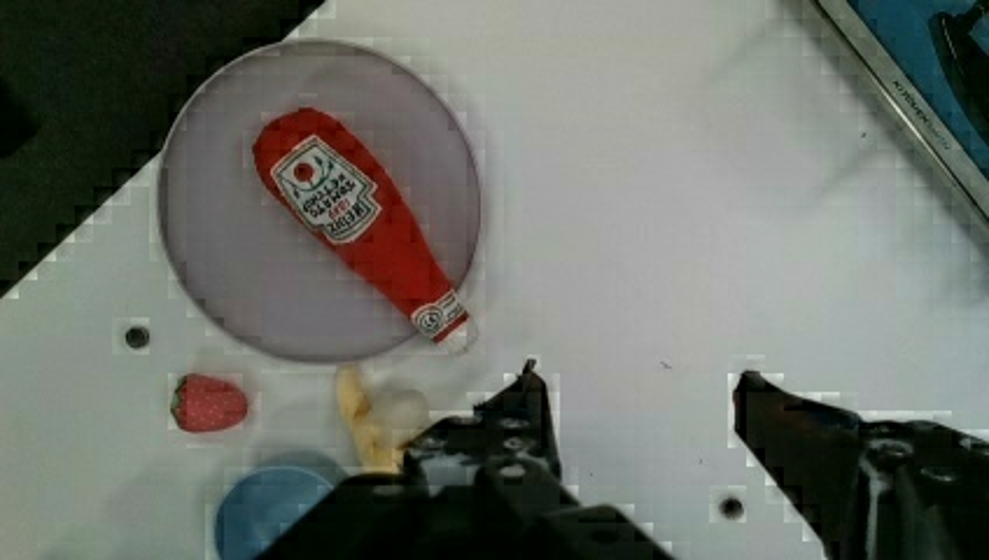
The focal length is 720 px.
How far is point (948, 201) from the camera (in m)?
0.56
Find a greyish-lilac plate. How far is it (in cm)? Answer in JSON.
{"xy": [234, 264], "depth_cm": 54.4}
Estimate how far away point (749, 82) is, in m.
0.56
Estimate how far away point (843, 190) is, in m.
0.57
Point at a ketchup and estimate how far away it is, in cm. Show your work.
Pixel: (355, 227)
Opposite edges: (271, 123), (472, 324)
Span in pixels = √((472 − 271)² + (324 − 123)²) = 284 px
Physical span ≈ 20.7 cm
Distance = focal length × physical span ÷ span in pixels = 720 × 20.7 ÷ 284 = 52.5 cm
